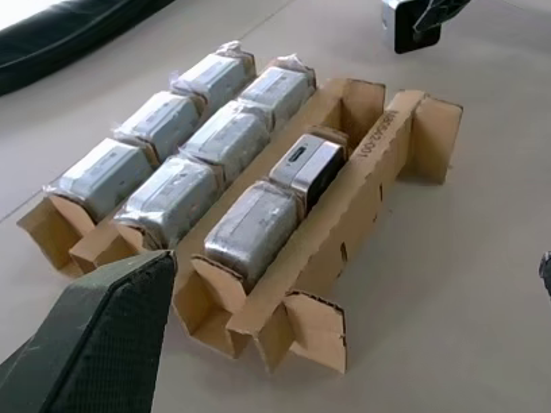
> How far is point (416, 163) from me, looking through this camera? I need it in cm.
Somewhere near 30.1 centimeters.
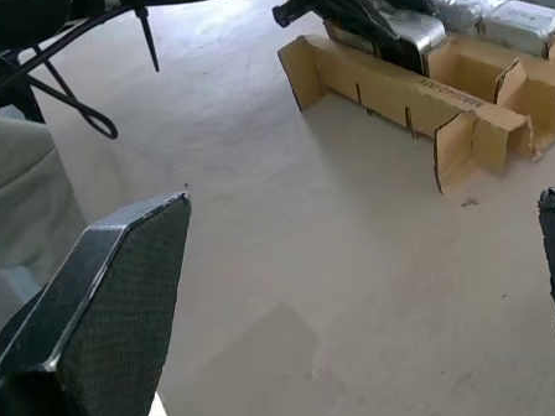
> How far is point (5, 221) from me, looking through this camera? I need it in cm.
Somewhere near 66.5 centimeters.
